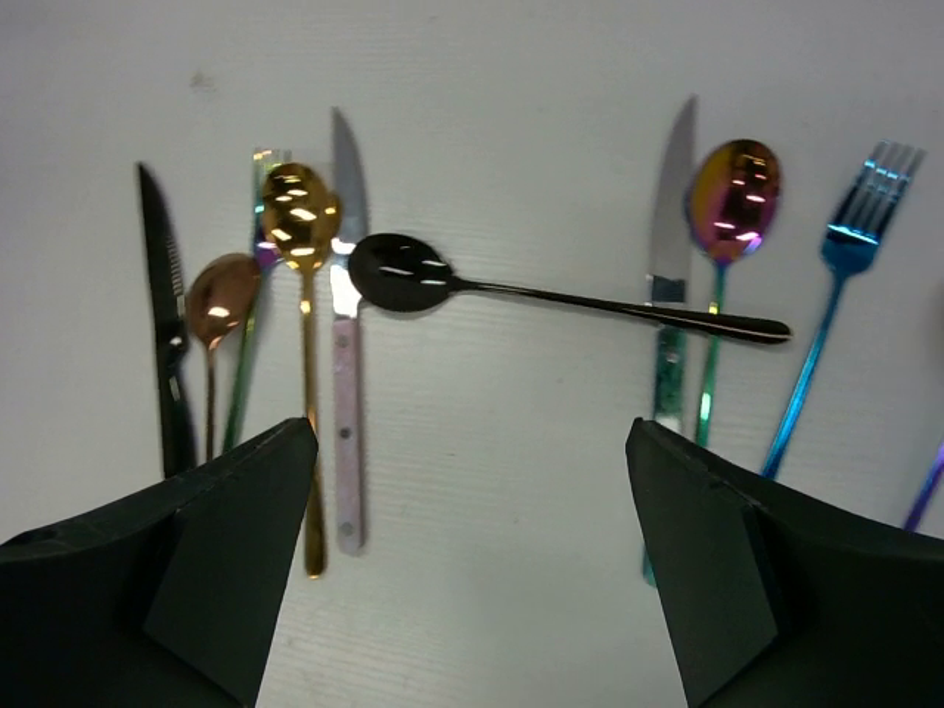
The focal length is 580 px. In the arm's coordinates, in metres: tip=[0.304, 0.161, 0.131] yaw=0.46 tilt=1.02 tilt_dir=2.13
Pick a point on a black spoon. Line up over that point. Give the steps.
Black spoon: pixel (401, 276)
Going straight down, the gripper lands at: (515, 437)
Error right in the picture ≈ -0.053 m
Error up in the picture ≈ 0.079 m
Picture right, in the arm's axes = (cos(yaw), sin(yaw)) = (cos(0.46), sin(0.46)) = (0.896, 0.444)
Picture up, in the arm's axes = (-sin(yaw), cos(yaw)) = (-0.444, 0.896)
Move = error right × picture right + error up × picture up = -0.053 × (0.896, 0.444) + 0.079 × (-0.444, 0.896) = (-0.083, 0.047) m
Goal = tip + move = (0.304, 0.161) + (-0.083, 0.047) = (0.221, 0.208) m
Distance to move = √((-0.083)² + 0.047²) = 0.095 m
Lined up already (within 0.02 m)? 0.095 ≥ 0.02, so no
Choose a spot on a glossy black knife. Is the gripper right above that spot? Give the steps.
Glossy black knife: pixel (165, 279)
Going straight down, the gripper lands at: (515, 437)
Error right in the picture ≈ -0.191 m
Error up in the picture ≈ 0.087 m
Picture right, in the arm's axes = (cos(yaw), sin(yaw)) = (cos(0.46), sin(0.46)) = (0.896, 0.444)
Picture up, in the arm's axes = (-sin(yaw), cos(yaw)) = (-0.444, 0.896)
Move = error right × picture right + error up × picture up = -0.191 × (0.896, 0.444) + 0.087 × (-0.444, 0.896) = (-0.210, -0.007) m
Goal = tip + move = (0.304, 0.161) + (-0.210, -0.007) = (0.094, 0.154) m
Distance to move = √((-0.210)² + (-0.007)²) = 0.210 m
Lined up (within 0.02 m)? 0.210 ≥ 0.02, so no
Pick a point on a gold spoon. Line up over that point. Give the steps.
Gold spoon: pixel (300, 205)
Going straight down, the gripper lands at: (515, 437)
Error right in the picture ≈ -0.105 m
Error up in the picture ≈ 0.115 m
Picture right, in the arm's axes = (cos(yaw), sin(yaw)) = (cos(0.46), sin(0.46)) = (0.896, 0.444)
Picture up, in the arm's axes = (-sin(yaw), cos(yaw)) = (-0.444, 0.896)
Move = error right × picture right + error up × picture up = -0.105 × (0.896, 0.444) + 0.115 × (-0.444, 0.896) = (-0.145, 0.056) m
Goal = tip + move = (0.304, 0.161) + (-0.145, 0.056) = (0.159, 0.217) m
Distance to move = √((-0.145)² + 0.056²) = 0.155 m
Lined up already (within 0.02 m)? 0.155 ≥ 0.02, so no
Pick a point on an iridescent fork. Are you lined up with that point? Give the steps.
Iridescent fork: pixel (857, 227)
Going straight down, the gripper lands at: (515, 437)
Error right in the picture ≈ 0.158 m
Error up in the picture ≈ 0.094 m
Picture right, in the arm's axes = (cos(yaw), sin(yaw)) = (cos(0.46), sin(0.46)) = (0.896, 0.444)
Picture up, in the arm's axes = (-sin(yaw), cos(yaw)) = (-0.444, 0.896)
Move = error right × picture right + error up × picture up = 0.158 × (0.896, 0.444) + 0.094 × (-0.444, 0.896) = (0.100, 0.154) m
Goal = tip + move = (0.304, 0.161) + (0.100, 0.154) = (0.404, 0.315) m
Distance to move = √(0.100² + 0.154²) = 0.184 m
Lined up (within 0.02 m)? 0.184 ≥ 0.02, so no
